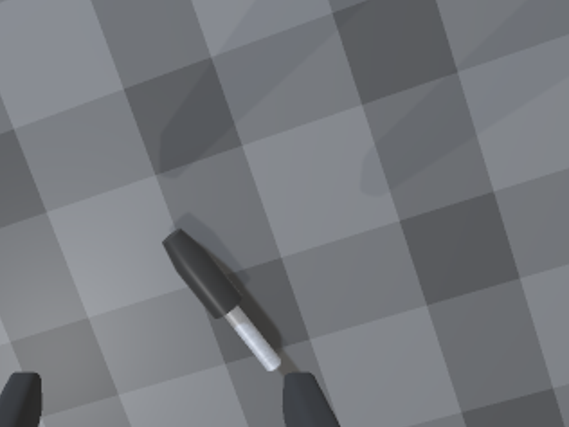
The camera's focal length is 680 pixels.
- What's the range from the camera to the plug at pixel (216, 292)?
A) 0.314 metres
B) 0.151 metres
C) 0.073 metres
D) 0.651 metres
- B) 0.151 metres
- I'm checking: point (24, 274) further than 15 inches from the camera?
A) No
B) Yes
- A) No
